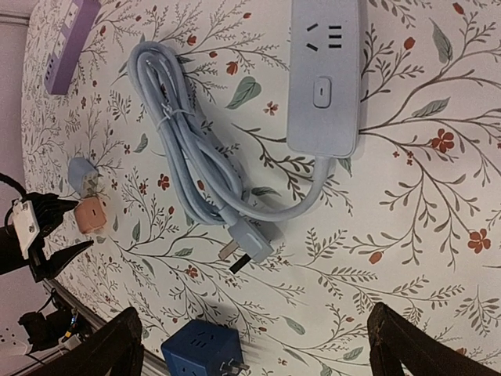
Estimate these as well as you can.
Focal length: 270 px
(1) In a depth map coloured red for near and blue for far, would the purple power strip near (82, 12) be bluer than the grey power strip near (324, 89)? Answer in JSON.
Solution: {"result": "yes"}
(2) Moving your eyes downward from the top of the picture, which do you hit first: the purple power strip near (82, 12) or the grey power strip near (324, 89)? Answer in JSON.
Solution: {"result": "the purple power strip"}
(3) For the grey power strip near (324, 89) to switch to the other side of the gripper, must it move right or left in the camera's view? Answer in JSON.
Solution: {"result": "left"}
(4) Splitting the image with a vertical line between the purple power strip near (82, 12) and the grey power strip near (324, 89), is the grey power strip near (324, 89) in the left or right part? Answer in JSON.
Solution: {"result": "right"}
(5) Taking x to grow rightward, would the offset dx = x_centre - x_object for the purple power strip near (82, 12) be negative or positive? Answer in JSON.
Solution: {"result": "positive"}
